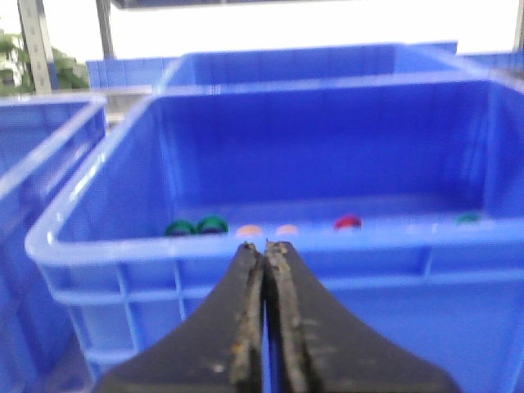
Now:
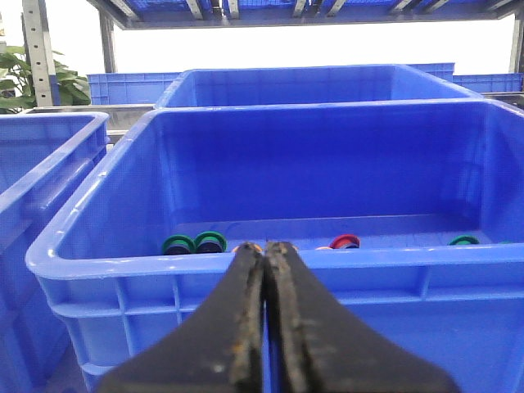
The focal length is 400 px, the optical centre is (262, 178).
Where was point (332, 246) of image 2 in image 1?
[334, 227]
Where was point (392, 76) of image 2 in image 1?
[394, 55]
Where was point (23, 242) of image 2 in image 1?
[23, 228]
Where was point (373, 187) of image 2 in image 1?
[375, 169]
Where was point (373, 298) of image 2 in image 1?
[376, 280]
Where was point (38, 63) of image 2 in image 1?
[36, 50]
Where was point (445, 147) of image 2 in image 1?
[448, 127]
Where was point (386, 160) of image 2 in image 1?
[389, 140]
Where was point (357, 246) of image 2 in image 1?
[359, 227]
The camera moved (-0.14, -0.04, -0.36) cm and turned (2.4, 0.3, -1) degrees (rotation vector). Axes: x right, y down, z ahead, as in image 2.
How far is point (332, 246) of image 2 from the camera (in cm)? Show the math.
Match in image 1: (334, 227)
Lens distortion: small
With the camera's turn undone = (334, 227) rotated by (-2.4, -0.3, 1) degrees = (331, 245)
Parallax in x = 331 - 332 = -1 px, too small to triangulate
Depth ≈ 45.2 cm
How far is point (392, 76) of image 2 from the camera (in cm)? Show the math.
Match in image 1: (394, 55)
Lens distortion: small
With the camera's turn undone = (394, 55) rotated by (-2.4, -0.3, 1) degrees = (392, 76)
Parallax in x = 392 - 392 = 0 px, too small to triangulate
Depth ≈ 80.0 cm
